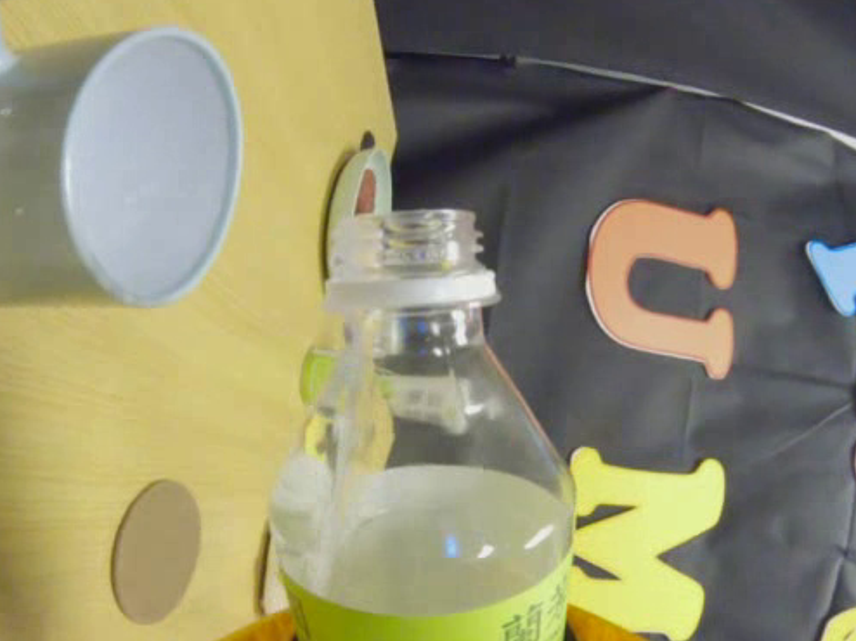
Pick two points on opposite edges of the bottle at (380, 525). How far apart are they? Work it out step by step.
Physical size: about 6.0 cm
Opposite edges: (271, 525), (572, 525)
Size in the image = 572 - 271 = 301 px
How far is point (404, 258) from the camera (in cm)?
10.3
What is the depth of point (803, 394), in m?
0.831
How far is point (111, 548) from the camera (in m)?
0.276
